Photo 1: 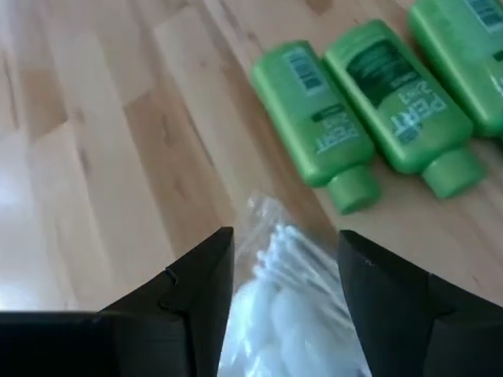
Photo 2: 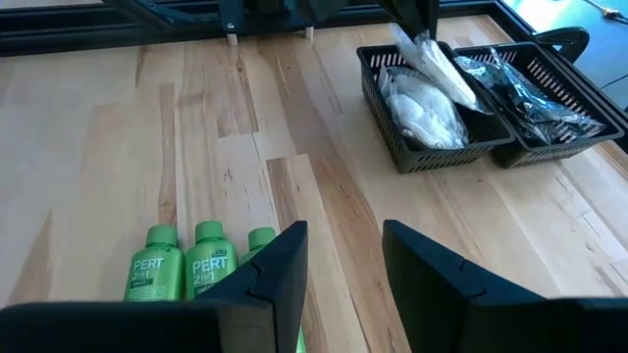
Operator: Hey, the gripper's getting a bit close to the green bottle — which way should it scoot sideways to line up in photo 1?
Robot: right
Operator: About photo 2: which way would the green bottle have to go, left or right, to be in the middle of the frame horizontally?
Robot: right
